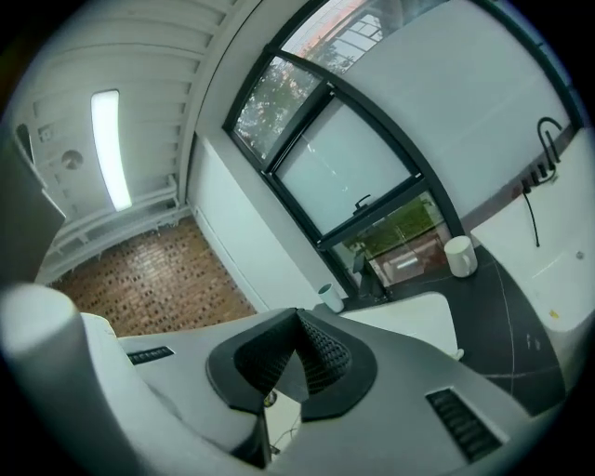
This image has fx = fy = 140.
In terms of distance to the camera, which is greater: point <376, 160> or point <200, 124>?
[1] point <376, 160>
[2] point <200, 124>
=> [2]
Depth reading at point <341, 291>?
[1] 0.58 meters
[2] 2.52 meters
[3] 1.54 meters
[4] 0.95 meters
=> [3]
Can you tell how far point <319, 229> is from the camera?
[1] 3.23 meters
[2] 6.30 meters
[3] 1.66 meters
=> [3]
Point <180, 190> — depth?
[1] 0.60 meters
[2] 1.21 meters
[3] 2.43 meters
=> [3]
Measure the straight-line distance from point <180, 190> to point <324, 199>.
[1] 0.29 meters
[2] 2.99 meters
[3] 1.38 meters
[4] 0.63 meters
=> [2]
